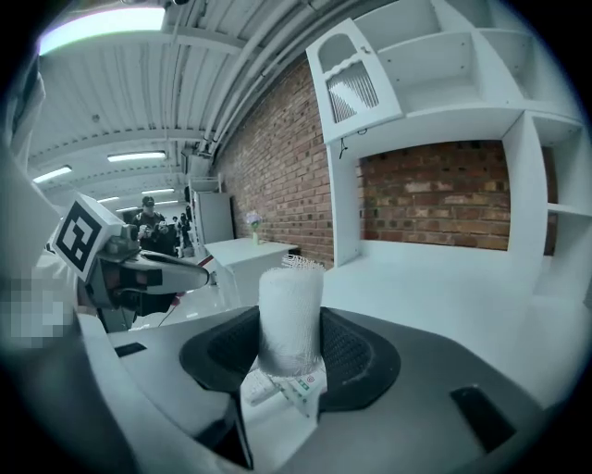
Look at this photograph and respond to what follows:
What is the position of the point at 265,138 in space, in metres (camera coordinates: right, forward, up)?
(-0.309, 1.283, 1.053)

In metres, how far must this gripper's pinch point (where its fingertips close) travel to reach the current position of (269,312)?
0.017

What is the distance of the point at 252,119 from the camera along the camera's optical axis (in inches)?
55.53

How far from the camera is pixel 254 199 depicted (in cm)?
162.5

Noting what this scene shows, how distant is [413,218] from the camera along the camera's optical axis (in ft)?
1.768

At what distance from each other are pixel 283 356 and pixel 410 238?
75.2 cm

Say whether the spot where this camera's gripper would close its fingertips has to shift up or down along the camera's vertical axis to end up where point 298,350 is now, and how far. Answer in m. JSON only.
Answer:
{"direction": "down", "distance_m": 0.026}

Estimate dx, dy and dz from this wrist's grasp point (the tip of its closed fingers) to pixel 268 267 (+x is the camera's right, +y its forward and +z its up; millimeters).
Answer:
(-180, 893, -161)

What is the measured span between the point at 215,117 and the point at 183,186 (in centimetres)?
374.0

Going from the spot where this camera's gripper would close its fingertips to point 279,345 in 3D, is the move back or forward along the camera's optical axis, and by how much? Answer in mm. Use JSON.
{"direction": "back", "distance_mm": 22}

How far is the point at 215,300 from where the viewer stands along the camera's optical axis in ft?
5.459

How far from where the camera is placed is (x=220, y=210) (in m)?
2.081

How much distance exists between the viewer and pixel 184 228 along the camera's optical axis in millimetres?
3773

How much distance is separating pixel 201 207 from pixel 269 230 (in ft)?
4.152

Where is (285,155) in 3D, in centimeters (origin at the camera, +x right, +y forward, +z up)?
(-7.7, 111.3, 71.2)

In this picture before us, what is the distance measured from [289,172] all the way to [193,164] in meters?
3.021

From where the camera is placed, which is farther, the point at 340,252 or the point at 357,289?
the point at 340,252

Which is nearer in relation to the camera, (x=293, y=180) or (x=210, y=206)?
(x=293, y=180)

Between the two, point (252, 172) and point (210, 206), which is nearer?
point (252, 172)

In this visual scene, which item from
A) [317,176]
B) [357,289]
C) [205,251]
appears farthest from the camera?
[205,251]

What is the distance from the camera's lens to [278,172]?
1215mm

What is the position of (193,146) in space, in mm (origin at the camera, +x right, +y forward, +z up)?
(-2184, 2335, 1982)

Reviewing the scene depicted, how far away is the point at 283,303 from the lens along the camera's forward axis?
0.093 m

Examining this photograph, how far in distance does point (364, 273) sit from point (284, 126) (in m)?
1.309

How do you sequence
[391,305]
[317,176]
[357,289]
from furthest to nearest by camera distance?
[317,176] → [357,289] → [391,305]

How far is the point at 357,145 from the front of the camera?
48.7 cm

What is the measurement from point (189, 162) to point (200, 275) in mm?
3749
